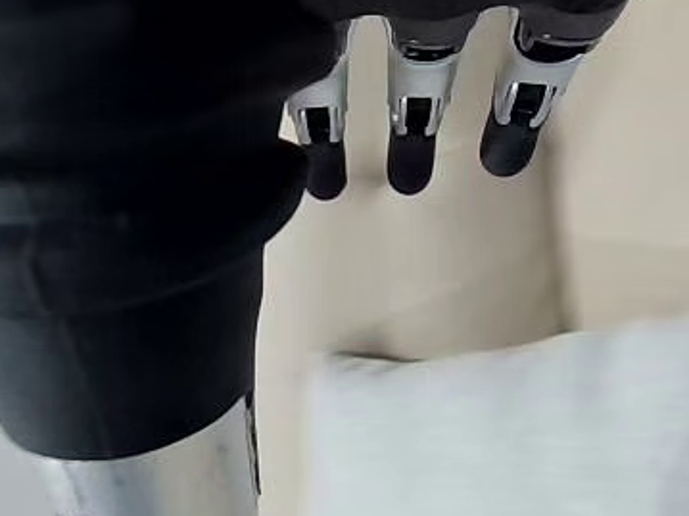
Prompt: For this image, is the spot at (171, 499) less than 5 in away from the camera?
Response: Yes.

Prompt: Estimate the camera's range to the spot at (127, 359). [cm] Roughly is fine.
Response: 6 cm.

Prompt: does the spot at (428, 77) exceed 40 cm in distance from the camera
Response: No.

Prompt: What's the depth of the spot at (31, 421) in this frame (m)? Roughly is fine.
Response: 0.06 m.

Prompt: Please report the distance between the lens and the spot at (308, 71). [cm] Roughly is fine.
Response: 6 cm.

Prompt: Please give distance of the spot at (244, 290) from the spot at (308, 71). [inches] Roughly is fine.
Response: 1 in.

